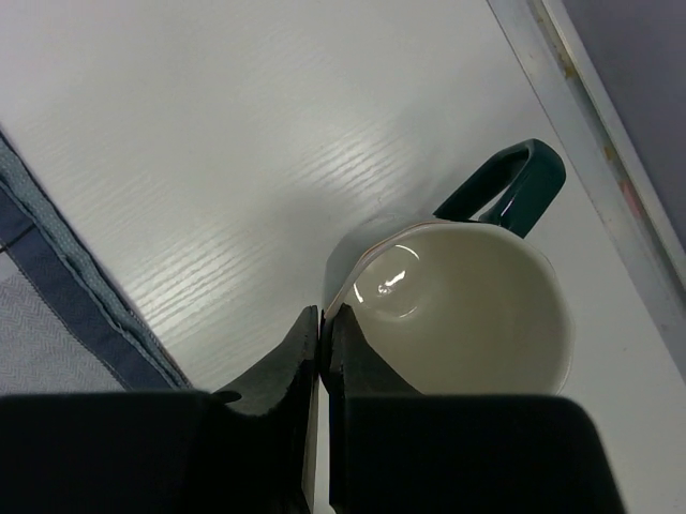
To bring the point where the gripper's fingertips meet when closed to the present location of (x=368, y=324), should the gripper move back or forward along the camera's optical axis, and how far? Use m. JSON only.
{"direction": "forward", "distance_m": 0.034}

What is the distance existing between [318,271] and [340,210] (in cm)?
3.8

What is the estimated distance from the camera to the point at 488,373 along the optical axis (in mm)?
161

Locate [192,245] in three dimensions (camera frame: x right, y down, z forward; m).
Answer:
(-0.087, -0.008, 0.241)

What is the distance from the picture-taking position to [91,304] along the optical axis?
0.236m

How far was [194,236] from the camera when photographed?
24.1 cm

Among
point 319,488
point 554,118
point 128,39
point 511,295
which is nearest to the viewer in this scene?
point 319,488

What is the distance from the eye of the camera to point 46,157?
0.755ft

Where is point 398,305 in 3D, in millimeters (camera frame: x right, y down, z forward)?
(23, 20, 184)

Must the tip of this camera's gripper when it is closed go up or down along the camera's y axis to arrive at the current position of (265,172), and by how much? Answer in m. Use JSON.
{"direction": "up", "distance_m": 0.069}

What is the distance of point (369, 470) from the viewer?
3.0 centimetres

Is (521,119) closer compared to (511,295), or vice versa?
(511,295)

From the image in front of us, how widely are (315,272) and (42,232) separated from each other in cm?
15.3

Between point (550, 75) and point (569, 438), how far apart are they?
272mm

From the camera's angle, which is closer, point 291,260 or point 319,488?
point 319,488

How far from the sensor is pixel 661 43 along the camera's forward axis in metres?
0.221

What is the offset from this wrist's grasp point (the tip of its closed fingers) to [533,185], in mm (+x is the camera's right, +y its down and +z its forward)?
(78, -48, 14)

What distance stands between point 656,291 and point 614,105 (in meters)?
0.121

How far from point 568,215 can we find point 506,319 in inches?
5.08

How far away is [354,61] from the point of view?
23.6 centimetres

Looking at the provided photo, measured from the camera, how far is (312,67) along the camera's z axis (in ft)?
0.771

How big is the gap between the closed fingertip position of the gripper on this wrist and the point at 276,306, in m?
0.106

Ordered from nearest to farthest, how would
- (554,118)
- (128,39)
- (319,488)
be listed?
(319,488) → (128,39) → (554,118)

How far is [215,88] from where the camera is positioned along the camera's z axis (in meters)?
0.232

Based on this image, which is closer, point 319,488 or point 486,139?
point 319,488

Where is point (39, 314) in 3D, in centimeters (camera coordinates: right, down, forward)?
(-17.1, 3.0, 23.4)

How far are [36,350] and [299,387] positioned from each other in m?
0.229
